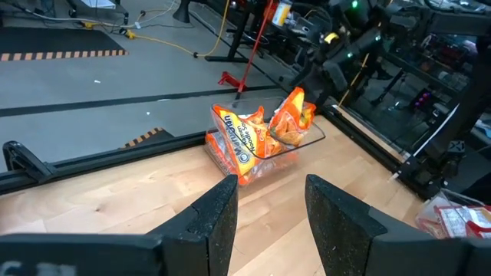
I need to know whether the orange packets located at (257, 138) is less than 57 centimetres from the hand's fingertips.
Answer:
yep
